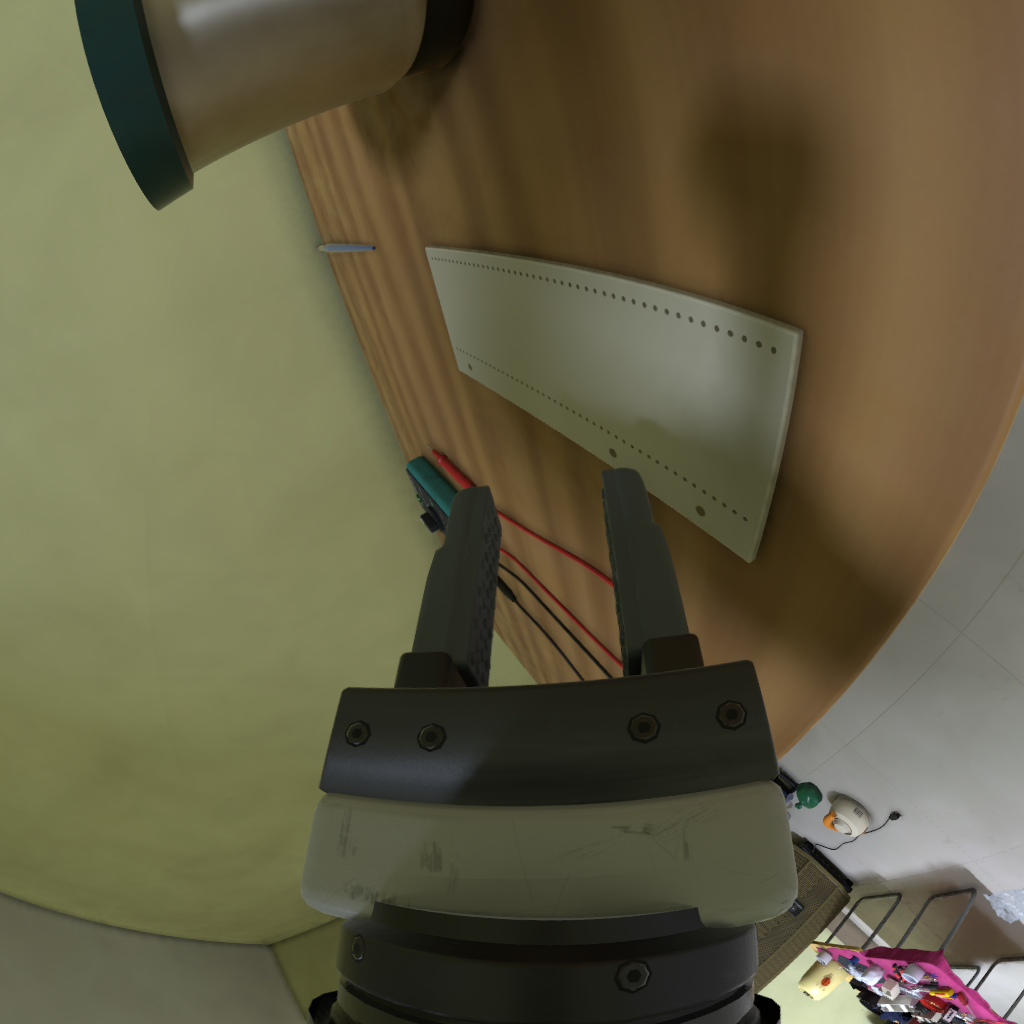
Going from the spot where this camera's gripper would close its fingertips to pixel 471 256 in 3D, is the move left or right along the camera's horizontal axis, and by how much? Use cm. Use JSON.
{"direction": "left", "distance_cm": 2.8}

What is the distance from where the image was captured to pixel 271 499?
1.913 feet

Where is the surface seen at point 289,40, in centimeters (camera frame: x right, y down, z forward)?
(-6.1, -12.8, 7.0)

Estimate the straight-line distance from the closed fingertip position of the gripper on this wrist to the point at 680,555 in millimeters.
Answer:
80

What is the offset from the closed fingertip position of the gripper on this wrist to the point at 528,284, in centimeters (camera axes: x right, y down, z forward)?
(-0.4, -8.4, 3.4)

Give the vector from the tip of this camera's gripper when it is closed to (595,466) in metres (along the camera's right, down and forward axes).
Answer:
(0.027, -0.017, 0.075)

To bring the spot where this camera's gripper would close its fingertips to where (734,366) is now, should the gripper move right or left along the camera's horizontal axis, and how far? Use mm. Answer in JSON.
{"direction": "right", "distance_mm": 46}

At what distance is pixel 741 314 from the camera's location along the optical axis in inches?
3.75

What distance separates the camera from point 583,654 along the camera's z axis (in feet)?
1.25

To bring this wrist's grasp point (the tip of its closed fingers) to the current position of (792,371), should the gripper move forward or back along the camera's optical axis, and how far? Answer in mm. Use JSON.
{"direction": "back", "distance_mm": 39}

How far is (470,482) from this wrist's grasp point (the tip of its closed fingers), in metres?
0.27

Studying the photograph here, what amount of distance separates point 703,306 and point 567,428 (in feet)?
0.33

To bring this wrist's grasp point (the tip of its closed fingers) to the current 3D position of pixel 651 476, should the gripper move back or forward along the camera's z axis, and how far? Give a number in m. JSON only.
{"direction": "forward", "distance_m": 0.034}

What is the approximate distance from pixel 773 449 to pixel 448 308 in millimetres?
193

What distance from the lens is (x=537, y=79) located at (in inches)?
3.89

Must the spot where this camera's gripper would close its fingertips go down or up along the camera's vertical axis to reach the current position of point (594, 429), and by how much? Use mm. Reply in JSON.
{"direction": "up", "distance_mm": 29}

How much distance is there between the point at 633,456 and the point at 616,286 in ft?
0.21

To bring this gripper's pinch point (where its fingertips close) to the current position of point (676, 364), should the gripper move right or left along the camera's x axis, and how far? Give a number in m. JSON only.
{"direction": "right", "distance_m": 0.037}

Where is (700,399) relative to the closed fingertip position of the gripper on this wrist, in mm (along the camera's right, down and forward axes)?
(43, -29, -7)

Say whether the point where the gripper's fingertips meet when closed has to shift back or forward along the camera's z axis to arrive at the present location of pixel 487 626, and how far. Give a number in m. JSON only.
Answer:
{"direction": "back", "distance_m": 0.027}
